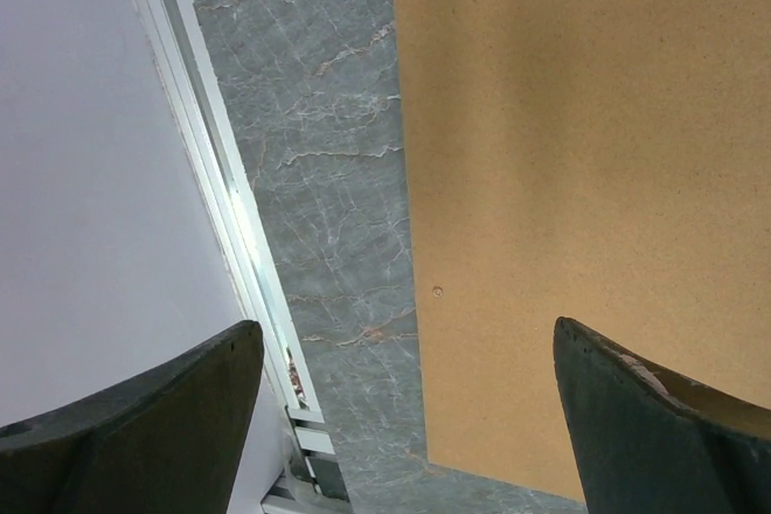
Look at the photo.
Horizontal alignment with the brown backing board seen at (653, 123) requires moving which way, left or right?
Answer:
right
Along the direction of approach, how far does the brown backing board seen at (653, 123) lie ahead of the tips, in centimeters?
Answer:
about 6.9 cm
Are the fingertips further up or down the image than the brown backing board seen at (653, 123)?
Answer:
down
